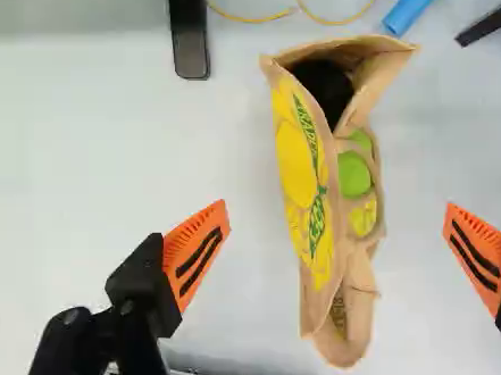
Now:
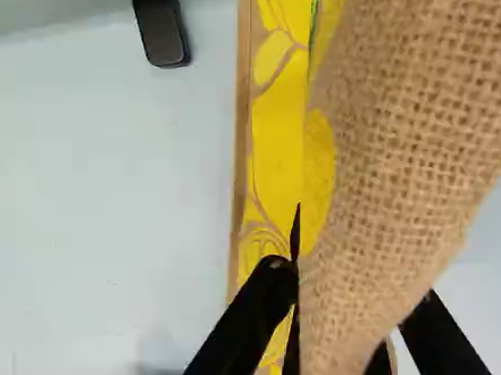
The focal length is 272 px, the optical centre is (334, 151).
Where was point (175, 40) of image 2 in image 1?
[200, 59]
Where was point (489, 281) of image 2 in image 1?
[435, 284]
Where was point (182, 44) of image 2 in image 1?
[205, 63]
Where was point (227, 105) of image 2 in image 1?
[235, 115]
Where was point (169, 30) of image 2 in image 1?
[198, 51]
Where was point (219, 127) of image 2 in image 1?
[226, 133]
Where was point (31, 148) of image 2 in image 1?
[57, 131]
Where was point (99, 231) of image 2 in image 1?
[106, 210]
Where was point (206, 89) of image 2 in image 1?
[219, 100]
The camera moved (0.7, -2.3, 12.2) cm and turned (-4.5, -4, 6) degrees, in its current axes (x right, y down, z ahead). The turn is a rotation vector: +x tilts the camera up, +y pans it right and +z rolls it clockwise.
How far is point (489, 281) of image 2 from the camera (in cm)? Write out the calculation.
Match in image 1: (435, 284)
Lens distortion: small
Corrected for the turn = (435, 284) rotated by (4.5, 4, -6) degrees = (466, 250)
Disparity in y = 250 - 281 = -31 px
Pixels from centre = 250 - 151 = 99 px
Depth = (focal length * move down - pixels from centre * move ahead) / disparity = (272 * (-2.3) - 99 * 12.2) / (-31) = (-625.6 - 1207.8) / (-31) = -1833.4 / (-31) = 59.1 cm
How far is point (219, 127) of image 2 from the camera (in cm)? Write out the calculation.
Match in image 1: (226, 133)
Lens distortion: small
Corrected for the turn = (226, 133) rotated by (4.5, 4, -6) degrees = (244, 122)
Disparity in x = 244 - 219 = 25 px
Pixels from centre = 244 - 334 = -90 px
Depth = (focal length * move right - pixels from centre * move ahead) / disparity = (272 * 0.7 - (-90) * 12.2) / 25 = (190.4 - (-1098)) / 25 = 1288.4 / 25 = 51.5 cm
